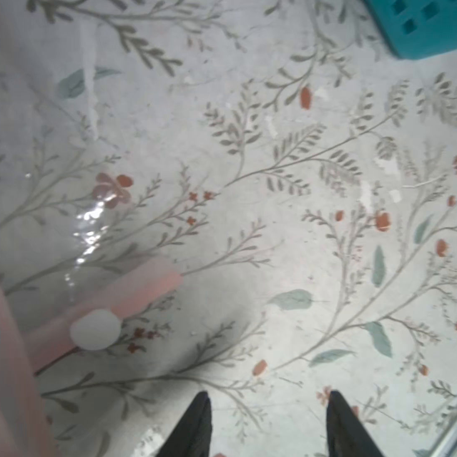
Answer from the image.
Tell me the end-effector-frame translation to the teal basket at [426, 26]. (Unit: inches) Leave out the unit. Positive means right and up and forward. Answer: 3.2, 4.6, 4.4
